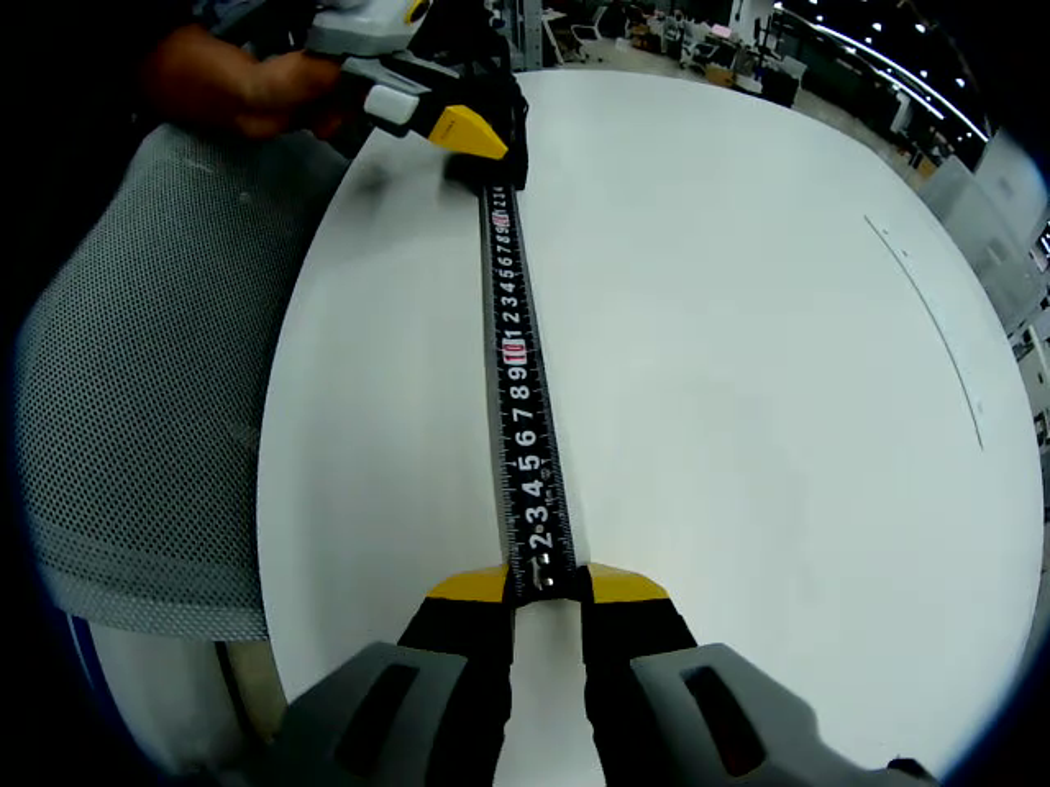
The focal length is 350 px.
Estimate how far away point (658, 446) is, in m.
0.15
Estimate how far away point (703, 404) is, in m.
0.15
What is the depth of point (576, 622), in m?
0.12
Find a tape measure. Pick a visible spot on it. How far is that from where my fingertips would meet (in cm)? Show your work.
Where the fingertips would meet: at (547, 562), depth ≈ 12.5 cm
Tape measure: at (534, 512), depth ≈ 12.1 cm
Forward = object depth - fingertip depth = 12.1 - 12.5 = -0.4 cm
Right of the fingertips ≈ -0.5 cm
Down from the fingertips ≈ -2.3 cm
Distance = sqrt(forward^2 + right^2 + down^2) = sqrt((-0.4)^2 + (-0.5)^2 + (-2.3)^2) = 2.4 cm
